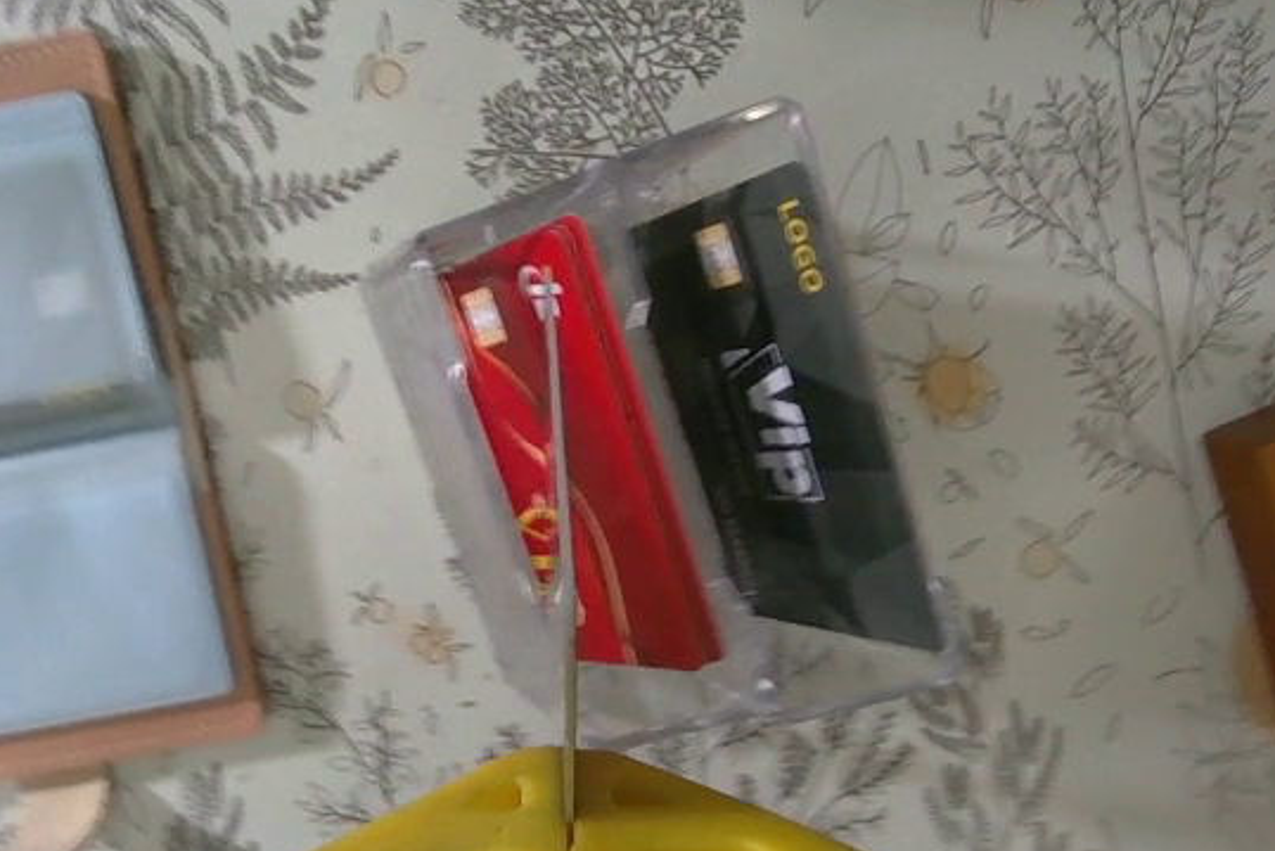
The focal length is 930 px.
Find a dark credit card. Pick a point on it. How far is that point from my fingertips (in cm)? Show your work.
Where the fingertips would meet: pixel (568, 795), depth: about 9.3 cm
Dark credit card: pixel (752, 323), depth: about 16.1 cm
Forward = object depth - fingertip depth = 16.1 - 9.3 = 6.8 cm
Right of the fingertips: about 3.3 cm
Down from the fingertips: about -5.6 cm
Straight-line distance = sqrt(forward^2 + right^2 + down^2) = sqrt(6.8^2 + 3.3^2 + (-5.6)^2) = 9.4 cm
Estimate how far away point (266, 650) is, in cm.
21.9
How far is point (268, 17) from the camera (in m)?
0.20
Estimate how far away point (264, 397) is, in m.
0.21
